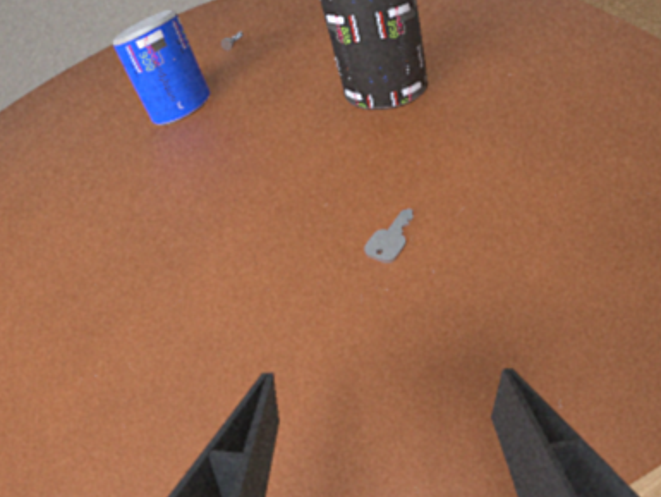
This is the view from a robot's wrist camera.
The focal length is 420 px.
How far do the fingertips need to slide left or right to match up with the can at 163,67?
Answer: left by 0.196 m
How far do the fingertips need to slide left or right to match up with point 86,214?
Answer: left by 0.252 m
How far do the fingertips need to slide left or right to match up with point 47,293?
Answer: left by 0.249 m
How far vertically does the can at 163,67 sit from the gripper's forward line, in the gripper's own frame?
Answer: up by 0.117 m
